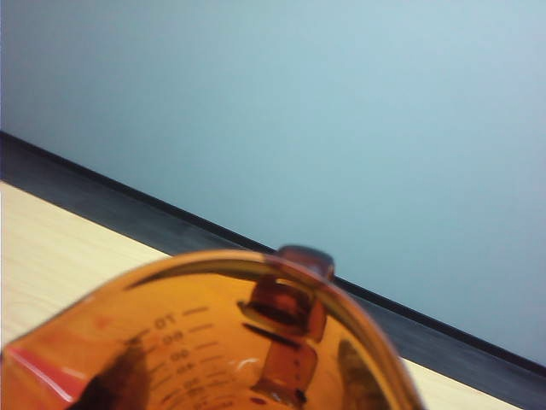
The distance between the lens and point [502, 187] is 1.49 meters.
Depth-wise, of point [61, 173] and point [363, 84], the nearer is point [363, 84].
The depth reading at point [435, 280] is 1.77 meters.
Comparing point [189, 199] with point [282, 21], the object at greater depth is point [189, 199].
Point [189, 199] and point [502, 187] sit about 1.35 meters from each other.
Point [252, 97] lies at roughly 1.56 meters from the camera.
